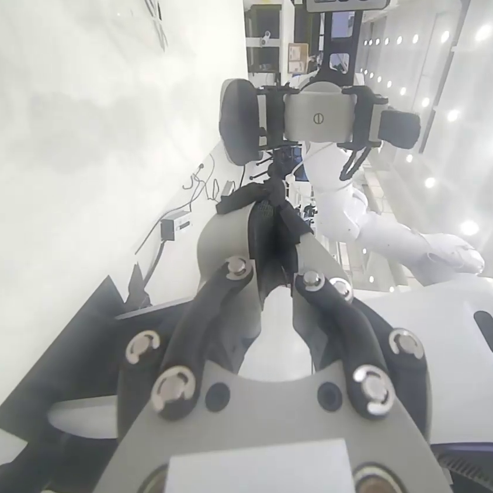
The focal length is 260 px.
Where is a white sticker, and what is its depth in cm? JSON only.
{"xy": [301, 482], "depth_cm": 4.7}
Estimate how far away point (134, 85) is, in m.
0.282
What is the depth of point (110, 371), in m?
0.620
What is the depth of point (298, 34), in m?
2.943
